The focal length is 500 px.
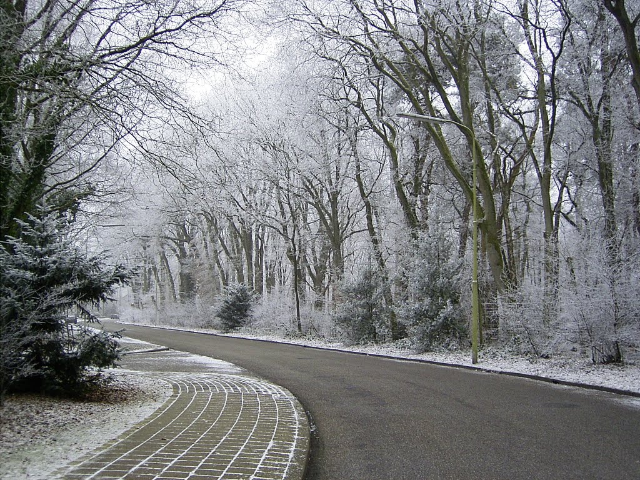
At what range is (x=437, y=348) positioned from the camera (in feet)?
56.4

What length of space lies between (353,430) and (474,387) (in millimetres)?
4411

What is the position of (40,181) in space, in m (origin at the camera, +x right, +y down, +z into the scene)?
(-4.60, -0.96, 8.27)

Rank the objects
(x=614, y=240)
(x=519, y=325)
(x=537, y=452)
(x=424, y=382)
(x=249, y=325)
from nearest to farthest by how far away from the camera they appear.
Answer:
(x=537, y=452), (x=424, y=382), (x=614, y=240), (x=519, y=325), (x=249, y=325)

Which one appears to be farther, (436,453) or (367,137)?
(367,137)

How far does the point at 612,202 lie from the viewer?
1966 cm

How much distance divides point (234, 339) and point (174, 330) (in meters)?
12.4

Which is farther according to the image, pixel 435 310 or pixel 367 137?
pixel 367 137

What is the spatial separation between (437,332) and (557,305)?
174 inches

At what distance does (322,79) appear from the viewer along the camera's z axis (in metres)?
18.7

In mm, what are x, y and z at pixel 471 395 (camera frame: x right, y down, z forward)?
(2625, 2690, 8711)

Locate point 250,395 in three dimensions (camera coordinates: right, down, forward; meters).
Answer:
(-1.10, 2.47, 8.01)

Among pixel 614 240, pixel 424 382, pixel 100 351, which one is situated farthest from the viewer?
pixel 614 240

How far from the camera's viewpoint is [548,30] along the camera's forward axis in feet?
56.8

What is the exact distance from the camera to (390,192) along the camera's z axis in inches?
1066

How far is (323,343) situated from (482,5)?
1488cm

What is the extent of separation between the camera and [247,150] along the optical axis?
28.3m

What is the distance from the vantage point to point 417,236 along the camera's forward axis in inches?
761

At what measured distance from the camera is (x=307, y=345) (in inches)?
855

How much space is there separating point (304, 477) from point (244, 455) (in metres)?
0.64

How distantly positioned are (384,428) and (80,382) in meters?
4.31

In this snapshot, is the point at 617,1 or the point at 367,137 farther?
the point at 367,137

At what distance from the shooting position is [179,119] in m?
8.98
